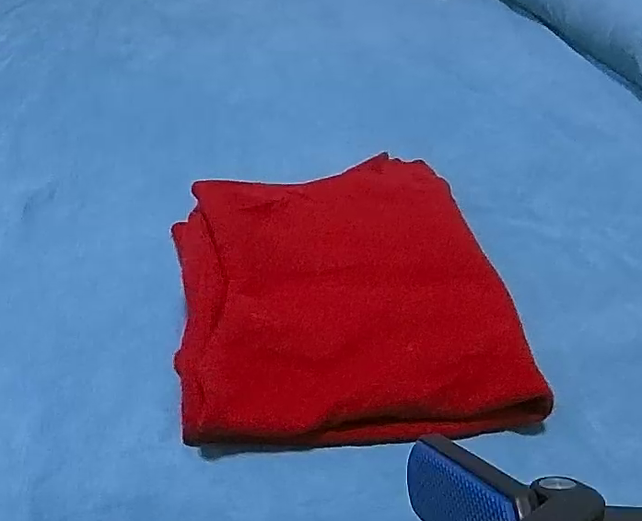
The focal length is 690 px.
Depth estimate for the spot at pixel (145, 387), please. approx. 37.7 centimeters
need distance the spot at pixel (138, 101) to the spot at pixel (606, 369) approx. 55.4 centimeters
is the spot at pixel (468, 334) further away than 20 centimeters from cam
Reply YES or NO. YES
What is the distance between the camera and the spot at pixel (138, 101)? approx. 73.1 centimeters
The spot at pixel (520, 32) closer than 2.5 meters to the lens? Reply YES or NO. YES
